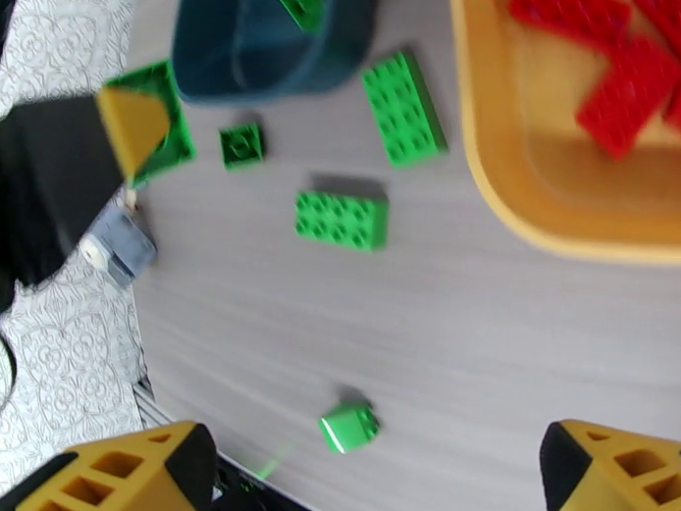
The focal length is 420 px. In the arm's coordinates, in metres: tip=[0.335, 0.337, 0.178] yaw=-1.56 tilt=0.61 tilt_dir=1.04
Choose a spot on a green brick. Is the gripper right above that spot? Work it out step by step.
Green brick: at (405, 115)
Where the gripper would land: (535, 287)
Offset right in the image: about -0.073 m
Offset up in the image: about 0.098 m
Image right, in the arm's axes = (cos(yaw), sin(yaw)) = (cos(-1.56), sin(-1.56)) = (0.011, -1.000)
Image up, in the arm's axes = (-sin(yaw), cos(yaw)) = (1.000, 0.011)
Move = offset right * image right + offset up * image up = -0.073 * (0.011, -1.000) + 0.098 * (1.000, 0.011) = (0.097, 0.074) m
New position = tip + move = (0.335, 0.337) + (0.097, 0.074) = (0.432, 0.411) m
Length of the move = sqrt(0.097^2 + 0.074^2) = 0.122 m
Lined up (within 0.02 m)? 0.122 >= 0.02, so no
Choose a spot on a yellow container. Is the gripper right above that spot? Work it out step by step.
Yellow container: at (661, 206)
Where the gripper would land: (535, 287)
Offset right in the image: about 0.072 m
Offset up in the image: about 0.052 m
Image right, in the arm's axes = (cos(yaw), sin(yaw)) = (cos(-1.56), sin(-1.56)) = (0.011, -1.000)
Image up, in the arm's axes = (-sin(yaw), cos(yaw)) = (1.000, 0.011)
Move = offset right * image right + offset up * image up = 0.072 * (0.011, -1.000) + 0.052 * (1.000, 0.011) = (0.053, -0.071) m
New position = tip + move = (0.335, 0.337) + (0.053, -0.071) = (0.388, 0.266) m
Length of the move = sqrt(0.053^2 + (-0.071)^2) = 0.089 m
Lined up (within 0.02 m)? 0.089 >= 0.02, so no
